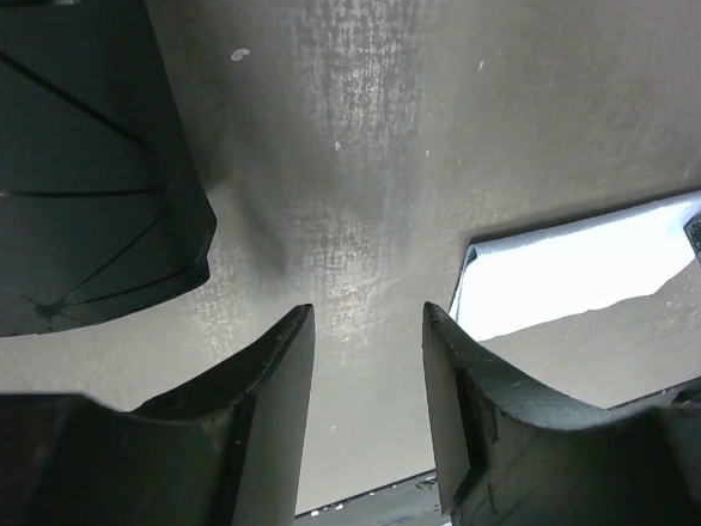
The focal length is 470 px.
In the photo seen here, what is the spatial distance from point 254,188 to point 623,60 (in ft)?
0.385

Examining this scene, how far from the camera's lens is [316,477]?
0.887 ft

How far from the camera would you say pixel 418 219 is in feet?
0.509

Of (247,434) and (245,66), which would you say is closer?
(247,434)

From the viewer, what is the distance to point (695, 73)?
151mm

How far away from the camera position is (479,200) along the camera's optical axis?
6.24 inches

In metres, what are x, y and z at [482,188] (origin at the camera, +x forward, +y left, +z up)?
(0.155, -0.044, 0.025)

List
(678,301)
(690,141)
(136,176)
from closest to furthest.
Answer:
(136,176)
(690,141)
(678,301)

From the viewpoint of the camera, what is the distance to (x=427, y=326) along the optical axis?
134mm

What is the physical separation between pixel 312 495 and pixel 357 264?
7.52 inches

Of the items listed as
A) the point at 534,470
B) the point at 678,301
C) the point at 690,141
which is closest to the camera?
the point at 534,470

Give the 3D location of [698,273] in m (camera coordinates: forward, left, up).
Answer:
(0.257, -0.197, -0.006)

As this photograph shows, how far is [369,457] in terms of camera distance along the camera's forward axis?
0.902 feet

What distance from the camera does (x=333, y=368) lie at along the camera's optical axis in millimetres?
199

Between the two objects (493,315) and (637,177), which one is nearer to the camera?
(637,177)

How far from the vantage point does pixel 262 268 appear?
0.147 meters

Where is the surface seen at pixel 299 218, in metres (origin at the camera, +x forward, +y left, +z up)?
(0.139, 0.015, 0.013)

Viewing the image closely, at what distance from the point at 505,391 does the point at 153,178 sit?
0.072 meters

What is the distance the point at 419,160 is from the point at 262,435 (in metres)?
0.091

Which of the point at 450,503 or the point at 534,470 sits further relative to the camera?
the point at 450,503

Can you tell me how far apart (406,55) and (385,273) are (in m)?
0.077

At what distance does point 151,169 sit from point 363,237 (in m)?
0.081

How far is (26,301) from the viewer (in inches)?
3.43
